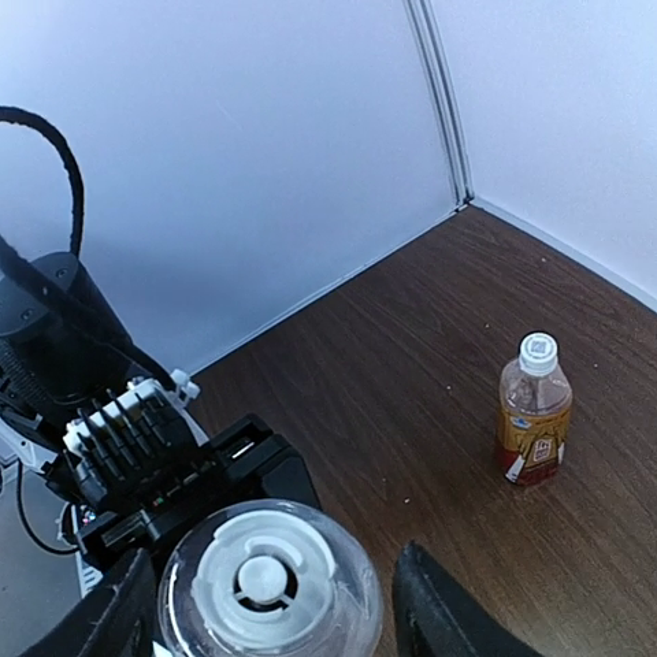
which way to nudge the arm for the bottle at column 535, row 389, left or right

right

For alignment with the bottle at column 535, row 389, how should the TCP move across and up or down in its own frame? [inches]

right: 8.3 inches; down: 3.5 inches

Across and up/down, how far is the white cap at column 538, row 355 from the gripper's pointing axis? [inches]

right: 8.0 inches; down: 2.3 inches

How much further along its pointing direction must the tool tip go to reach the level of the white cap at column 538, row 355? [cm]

21.3 centimeters

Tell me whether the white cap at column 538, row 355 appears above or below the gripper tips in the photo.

above

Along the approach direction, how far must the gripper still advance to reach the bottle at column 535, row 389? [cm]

21.5 centimeters

